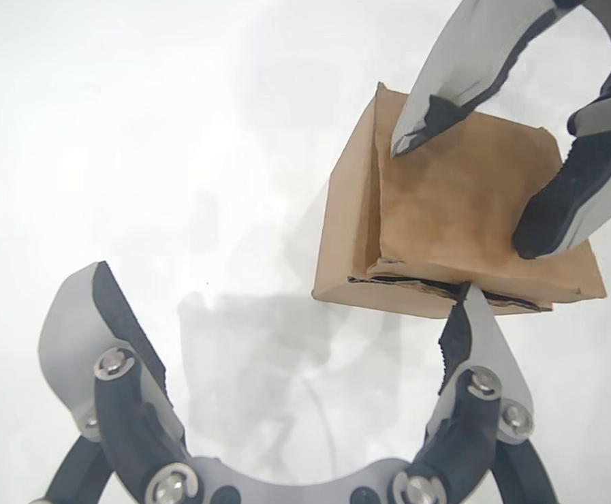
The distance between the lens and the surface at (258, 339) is 0.18 metres.
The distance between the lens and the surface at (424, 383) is 0.19 metres.
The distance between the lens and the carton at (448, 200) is 0.12 metres.
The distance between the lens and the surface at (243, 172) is 0.20 metres.
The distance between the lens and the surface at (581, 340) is 0.21 metres.
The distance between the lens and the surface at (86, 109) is 0.20 metres.
